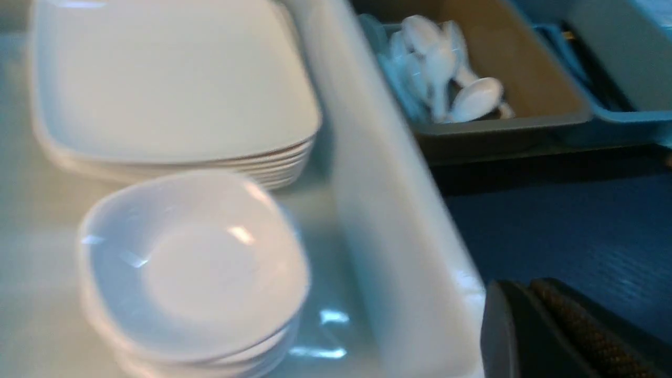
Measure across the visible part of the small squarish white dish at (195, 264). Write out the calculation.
True size ≈ 12.3 cm
Opposite edges: (88, 287), (301, 246)
Apparent size = sqrt((301 - 88)^2 + (287 - 246)^2) = 217 px
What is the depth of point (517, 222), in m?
0.508
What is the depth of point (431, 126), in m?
0.448
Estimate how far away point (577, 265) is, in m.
0.493
